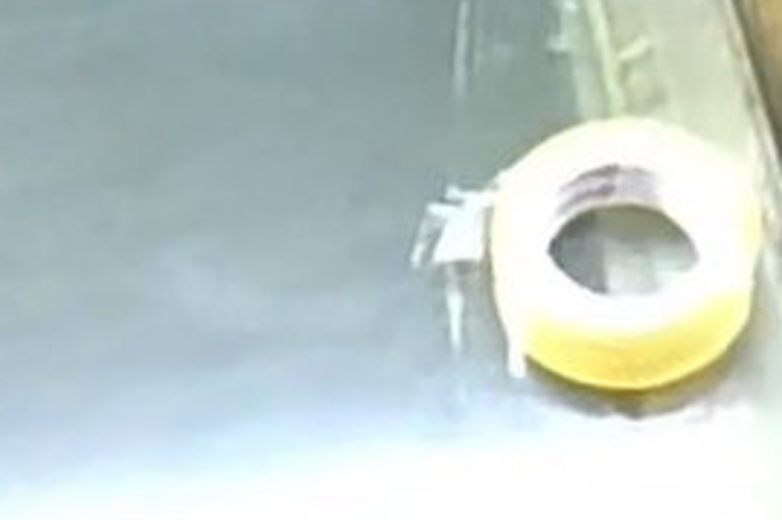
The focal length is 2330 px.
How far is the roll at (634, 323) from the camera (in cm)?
36.5
